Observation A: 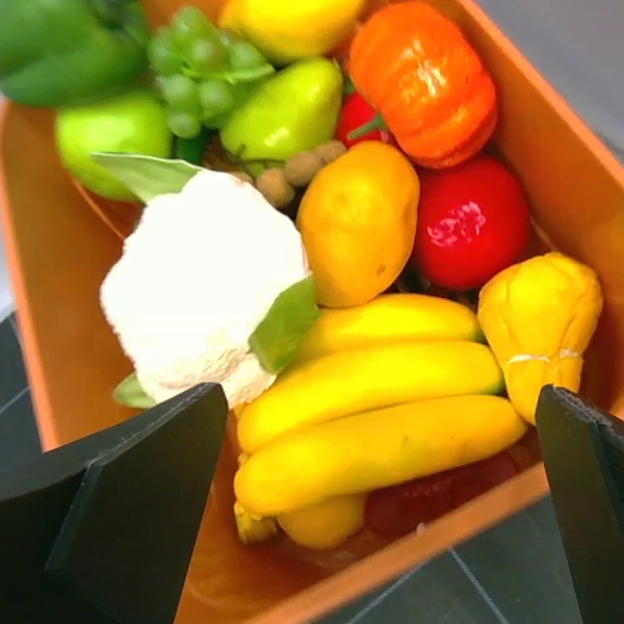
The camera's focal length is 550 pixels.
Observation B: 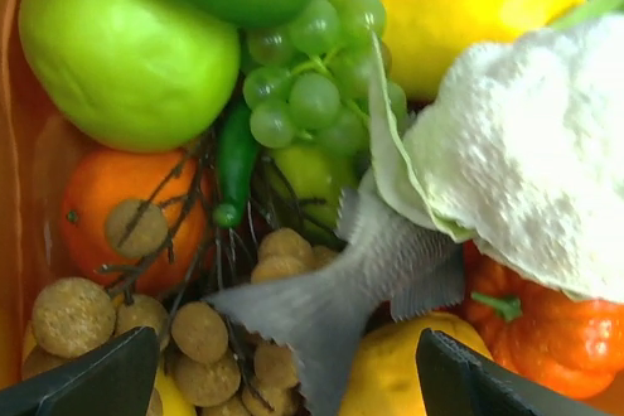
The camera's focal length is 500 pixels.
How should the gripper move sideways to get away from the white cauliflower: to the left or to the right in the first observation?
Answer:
right
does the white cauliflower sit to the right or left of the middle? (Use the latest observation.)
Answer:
right
